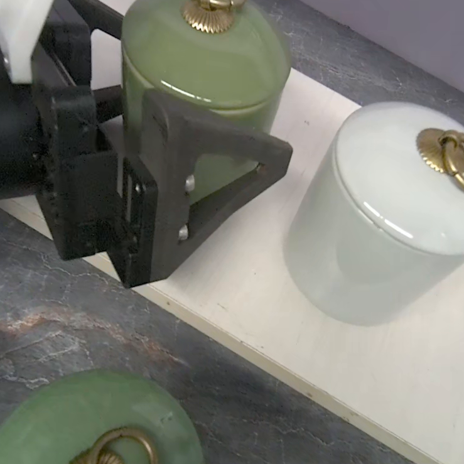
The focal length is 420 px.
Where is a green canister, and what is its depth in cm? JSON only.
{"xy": [201, 44], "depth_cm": 15.9}
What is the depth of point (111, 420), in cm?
15.3
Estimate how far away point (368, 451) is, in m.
0.261
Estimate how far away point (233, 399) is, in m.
0.259
